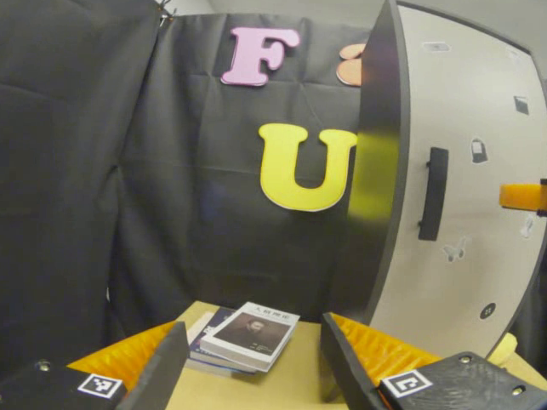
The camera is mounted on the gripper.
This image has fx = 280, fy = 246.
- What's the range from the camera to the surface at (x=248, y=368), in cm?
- 52.0 cm.
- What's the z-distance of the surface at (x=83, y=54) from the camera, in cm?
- 60.9 cm.
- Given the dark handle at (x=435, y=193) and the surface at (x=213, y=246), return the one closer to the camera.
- The dark handle at (x=435, y=193).
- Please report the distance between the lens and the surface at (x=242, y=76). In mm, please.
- 934 mm.
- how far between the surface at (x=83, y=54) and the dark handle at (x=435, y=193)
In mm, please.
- 1060 mm.
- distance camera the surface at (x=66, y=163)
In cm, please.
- 65.0 cm.
